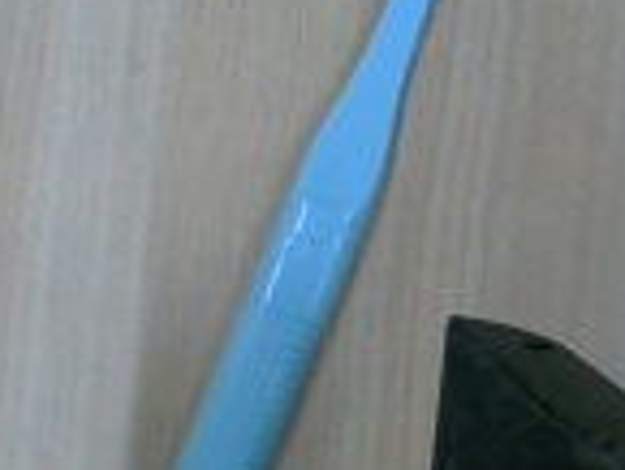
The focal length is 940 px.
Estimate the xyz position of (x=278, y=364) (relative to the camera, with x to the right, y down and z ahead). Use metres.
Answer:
(-0.006, 0.020, 0.142)

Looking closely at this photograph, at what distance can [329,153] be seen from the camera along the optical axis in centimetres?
14.9

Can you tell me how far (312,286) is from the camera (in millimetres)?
144

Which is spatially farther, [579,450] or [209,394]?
[209,394]

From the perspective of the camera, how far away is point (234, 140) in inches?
6.02

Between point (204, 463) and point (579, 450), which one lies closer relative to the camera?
point (579, 450)

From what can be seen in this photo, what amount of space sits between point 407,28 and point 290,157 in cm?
2.6

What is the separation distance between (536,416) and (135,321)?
0.08 metres

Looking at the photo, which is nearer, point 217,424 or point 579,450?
point 579,450

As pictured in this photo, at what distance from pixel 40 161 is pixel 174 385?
1.70 inches

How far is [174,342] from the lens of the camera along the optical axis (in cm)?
14.7

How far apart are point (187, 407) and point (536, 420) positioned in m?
0.07

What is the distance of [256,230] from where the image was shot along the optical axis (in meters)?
0.15

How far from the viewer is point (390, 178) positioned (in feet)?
0.50

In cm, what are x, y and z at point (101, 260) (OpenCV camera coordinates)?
(-3.4, 0.4, 14.9)

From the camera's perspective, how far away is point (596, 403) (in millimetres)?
85

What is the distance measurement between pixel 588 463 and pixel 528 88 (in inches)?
3.46

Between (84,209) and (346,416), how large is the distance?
0.175 feet

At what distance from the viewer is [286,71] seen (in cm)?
15.5

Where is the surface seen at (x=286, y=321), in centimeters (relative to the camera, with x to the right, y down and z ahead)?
(-0.4, 1.3, 14.3)

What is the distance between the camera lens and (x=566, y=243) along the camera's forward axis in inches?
5.95
